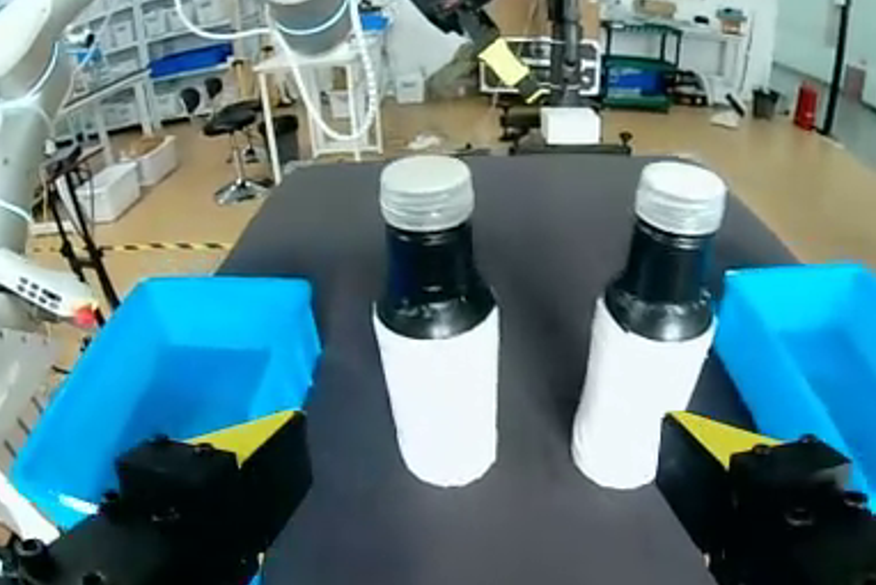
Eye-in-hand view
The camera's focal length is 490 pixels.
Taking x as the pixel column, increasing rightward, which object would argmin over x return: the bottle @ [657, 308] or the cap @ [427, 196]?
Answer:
the cap
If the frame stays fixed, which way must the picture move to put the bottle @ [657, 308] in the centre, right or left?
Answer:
left
